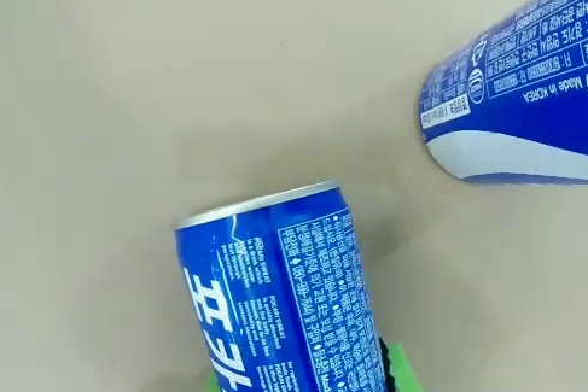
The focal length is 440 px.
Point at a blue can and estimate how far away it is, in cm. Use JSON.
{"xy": [272, 267], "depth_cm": 10.5}
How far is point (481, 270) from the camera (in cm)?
16.3
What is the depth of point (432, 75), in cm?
14.1
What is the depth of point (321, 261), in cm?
10.9
